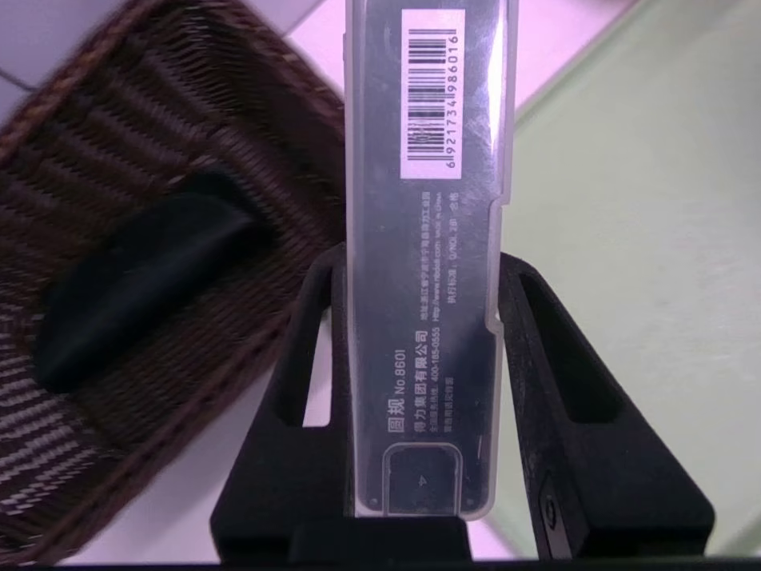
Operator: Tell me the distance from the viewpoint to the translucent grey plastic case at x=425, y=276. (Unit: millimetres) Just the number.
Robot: 93
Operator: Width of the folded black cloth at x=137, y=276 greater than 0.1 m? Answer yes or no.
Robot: No.
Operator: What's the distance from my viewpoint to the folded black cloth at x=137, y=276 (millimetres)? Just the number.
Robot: 316
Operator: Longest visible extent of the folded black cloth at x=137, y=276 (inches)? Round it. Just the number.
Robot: 7
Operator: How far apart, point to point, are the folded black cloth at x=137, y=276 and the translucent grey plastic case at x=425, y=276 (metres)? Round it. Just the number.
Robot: 0.27
